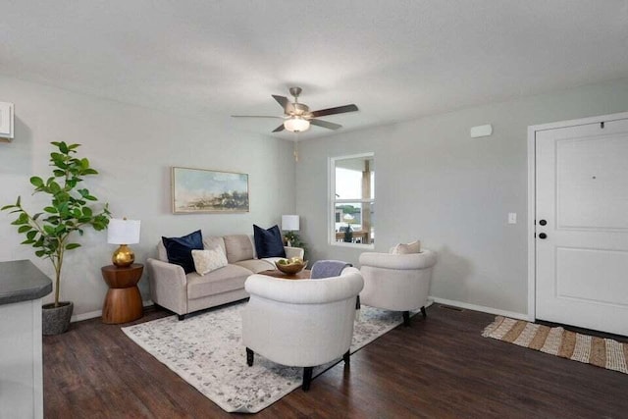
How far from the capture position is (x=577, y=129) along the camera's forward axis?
328 centimetres

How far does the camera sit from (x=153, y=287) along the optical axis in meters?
3.78

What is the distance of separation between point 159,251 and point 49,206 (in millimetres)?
1171

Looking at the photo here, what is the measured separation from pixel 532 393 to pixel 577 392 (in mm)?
314

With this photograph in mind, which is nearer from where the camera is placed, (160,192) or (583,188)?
(583,188)

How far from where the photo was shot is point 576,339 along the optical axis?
9.84 feet

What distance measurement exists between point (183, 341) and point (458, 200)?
3536 mm

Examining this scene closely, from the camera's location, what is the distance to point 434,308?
13.0 ft

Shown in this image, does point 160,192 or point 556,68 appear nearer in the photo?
point 556,68

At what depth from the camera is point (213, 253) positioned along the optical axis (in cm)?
386

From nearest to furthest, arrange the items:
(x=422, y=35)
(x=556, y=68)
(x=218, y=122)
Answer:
1. (x=422, y=35)
2. (x=556, y=68)
3. (x=218, y=122)

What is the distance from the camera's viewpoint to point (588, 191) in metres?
3.23

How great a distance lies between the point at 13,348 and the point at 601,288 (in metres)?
4.49

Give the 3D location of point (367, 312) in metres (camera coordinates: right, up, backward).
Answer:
(0.63, -1.21, -3.70)

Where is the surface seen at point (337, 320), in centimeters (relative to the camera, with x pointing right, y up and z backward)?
(16, -76, -217)

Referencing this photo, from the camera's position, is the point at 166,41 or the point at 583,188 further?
the point at 583,188

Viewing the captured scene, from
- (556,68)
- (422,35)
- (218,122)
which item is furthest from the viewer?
(218,122)

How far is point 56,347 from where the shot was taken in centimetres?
279

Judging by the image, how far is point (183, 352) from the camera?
2.70 metres

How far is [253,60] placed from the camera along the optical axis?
268 cm

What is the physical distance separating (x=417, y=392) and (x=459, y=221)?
2470mm

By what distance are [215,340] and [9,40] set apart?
2912 millimetres

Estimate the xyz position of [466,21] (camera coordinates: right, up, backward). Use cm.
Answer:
(103, 127, -212)
